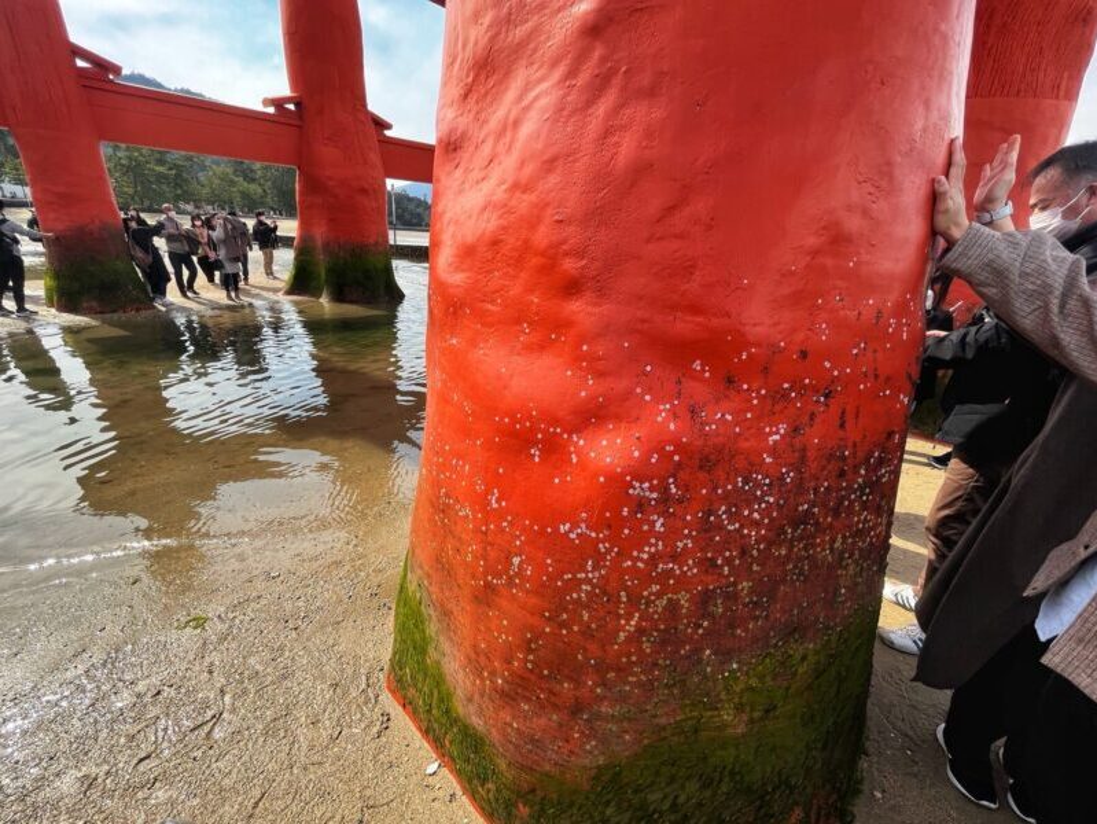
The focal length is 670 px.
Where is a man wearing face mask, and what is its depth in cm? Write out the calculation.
Location: (976, 422)
Edges: (915, 653), (1018, 146)
Size in pixels = sqrt((1018 - 915)^2 + (653 - 146)^2) = 517 px
True size: about 158.4 cm
Depth = focal length * true size / size in pixels = 670 * 158.4 / 517 = 205.3 cm
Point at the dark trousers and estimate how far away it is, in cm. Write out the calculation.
Location: (956, 510)
Edges: (917, 591), (979, 466)
Size in pixels = sqrt((979 - 917)^2 + (591 - 466)^2) = 140 px
True size: about 51.0 cm
Depth = focal length * true size / size in pixels = 670 * 51.0 / 140 = 244.1 cm
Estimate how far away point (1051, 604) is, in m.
1.686
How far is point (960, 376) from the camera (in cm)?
205.0
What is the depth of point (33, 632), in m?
2.843
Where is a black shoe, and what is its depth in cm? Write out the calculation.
Location: (971, 776)
Edges: (937, 728), (997, 808)
Size in pixels = sqrt((997 - 937)^2 + (808 - 728)^2) = 100 px
True size: about 30.9 cm
Depth = focal length * true size / size in pixels = 670 * 30.9 / 100 = 207.0 cm
